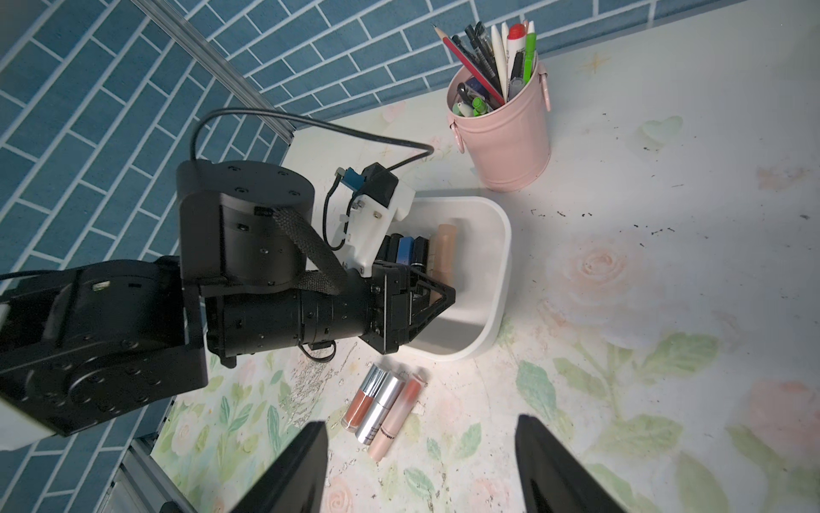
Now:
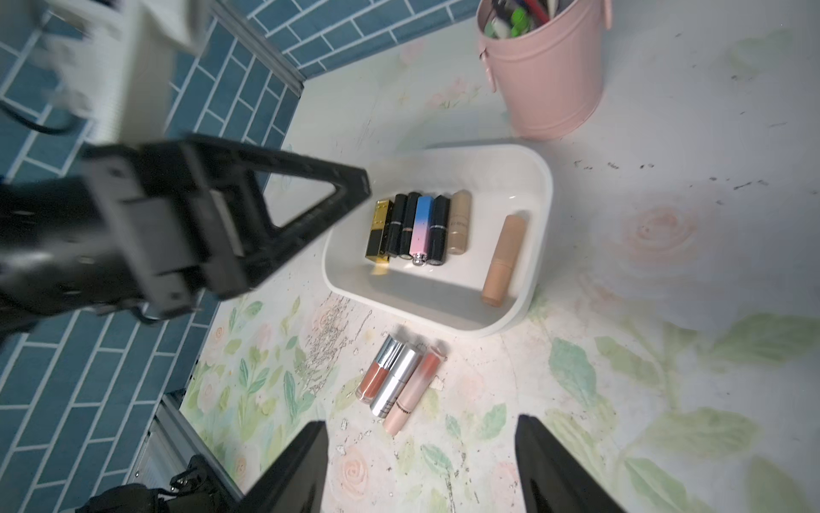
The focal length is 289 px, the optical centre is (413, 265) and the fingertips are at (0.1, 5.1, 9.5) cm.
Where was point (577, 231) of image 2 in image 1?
[535, 268]
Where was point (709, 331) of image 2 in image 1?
[641, 349]
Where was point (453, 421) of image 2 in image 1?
[433, 443]
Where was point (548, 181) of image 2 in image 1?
[506, 226]
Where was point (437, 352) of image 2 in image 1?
[419, 378]
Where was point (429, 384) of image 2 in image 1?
[411, 409]
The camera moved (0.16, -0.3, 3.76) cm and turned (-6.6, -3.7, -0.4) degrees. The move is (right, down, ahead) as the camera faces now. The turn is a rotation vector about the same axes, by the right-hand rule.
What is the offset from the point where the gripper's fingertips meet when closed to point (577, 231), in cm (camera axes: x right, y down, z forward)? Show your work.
In image 1: (535, 268)
Lens distortion: small
Corrected for the turn = (535, 268) rotated by (6.6, 3.7, 0.4) degrees = (558, 235)
Parallax in x = 558 - 577 = -19 px
Pixels from centre = 558 - 413 = 145 px
Depth = (focal length * move right - pixels from centre * move ahead) / parallax = (289 * 0.16 - 145 * 3.76) / (-19) = (46.24 - 545.2) / (-19) = -498.96 / (-19) = 26.3 cm
Right of the camera: about 14.9 cm
Down from the camera: about -2.9 cm
From the fingertips = (right, down, depth) - fingertips = (14.9, -2.9, 26.3) - (0.1, 5.1, 9.5) = (14.8, -8.0, 16.8) cm
Between the fingers? no
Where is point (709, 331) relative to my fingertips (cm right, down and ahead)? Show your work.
In image 1: (641, 349)
Lens distortion: small
Corrected for the turn = (641, 349) rotated by (6.6, 3.7, 0.4) degrees = (665, 319)
Parallax in x = 665 - 709 = -44 px
Pixels from centre = 665 - 413 = 252 px
Depth = (focal length * move right - pixels from centre * move ahead) / parallax = (289 * 0.16 - 252 * 3.76) / (-44) = (46.24 - 947.52) / (-44) = -901.28 / (-44) = 20.5 cm
Right of the camera: about 21.1 cm
Down from the camera: about 4.4 cm
From the fingertips = (right, down, depth) - fingertips = (21.1, 4.4, 20.5) - (0.1, 5.1, 9.5) = (21.0, -0.7, 11.0) cm
Between the fingers? no
